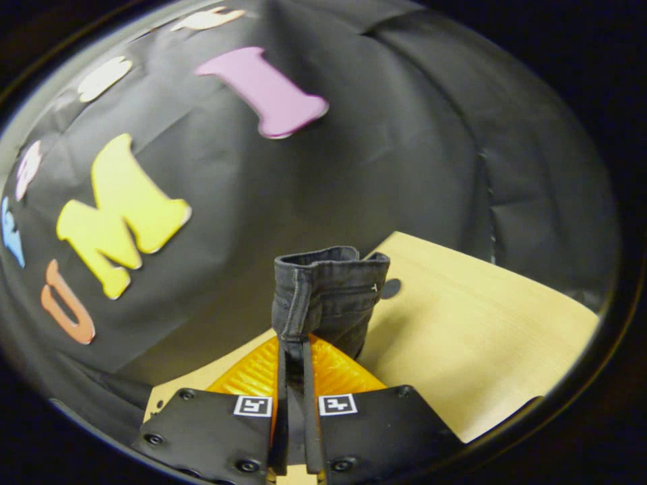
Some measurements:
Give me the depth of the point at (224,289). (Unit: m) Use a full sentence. Measured from the camera, the point at (224,289) is 0.49 m away.
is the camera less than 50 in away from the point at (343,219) Yep.
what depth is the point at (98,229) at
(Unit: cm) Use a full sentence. From the lens, the point at (98,229) is about 33 cm away.
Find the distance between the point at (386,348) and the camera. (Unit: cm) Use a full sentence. From the viewpoint of this photo, the point at (386,348) is 32 cm away.
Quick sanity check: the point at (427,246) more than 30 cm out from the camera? Yep.
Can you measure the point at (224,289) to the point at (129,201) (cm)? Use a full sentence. In the real scene, the point at (224,289) and the point at (129,201) are separated by 35 cm, point to point.
